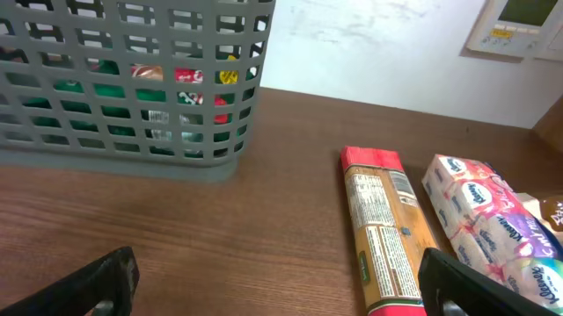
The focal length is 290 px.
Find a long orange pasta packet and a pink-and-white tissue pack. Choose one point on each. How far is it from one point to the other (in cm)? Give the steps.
Long orange pasta packet: pixel (382, 229), depth ≈ 28.3 cm
Pink-and-white tissue pack: pixel (493, 229), depth ≈ 27.5 cm
Offset across the image ≈ 10.6 cm
Depth offset = 28.3 - 27.5 = 0.8 cm
Distance = sqrt(offset across the image^2 + depth offset^2) = sqrt(10.6^2 + 0.8^2) = 10.6 cm
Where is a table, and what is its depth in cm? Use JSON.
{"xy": [274, 281], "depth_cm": 25.9}
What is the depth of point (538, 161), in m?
0.512
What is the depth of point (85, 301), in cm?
7.0
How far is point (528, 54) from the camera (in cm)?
53.2
